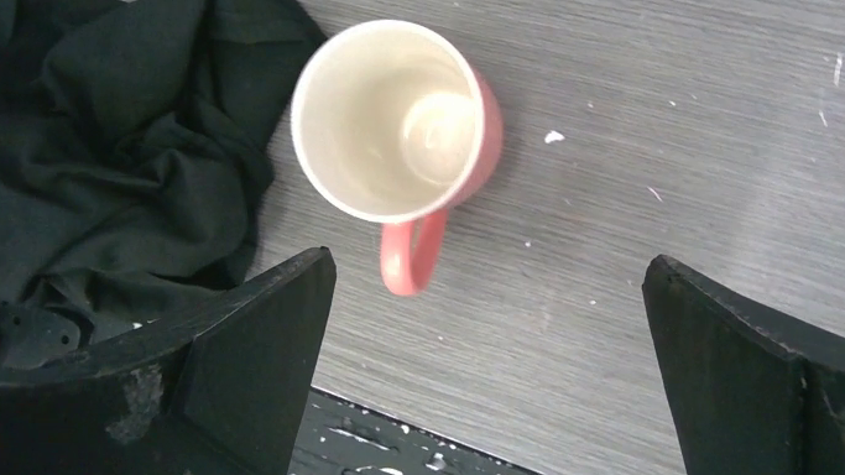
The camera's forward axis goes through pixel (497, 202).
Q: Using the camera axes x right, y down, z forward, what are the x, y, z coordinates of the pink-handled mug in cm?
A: (-5.6, -5.2, 29.9)
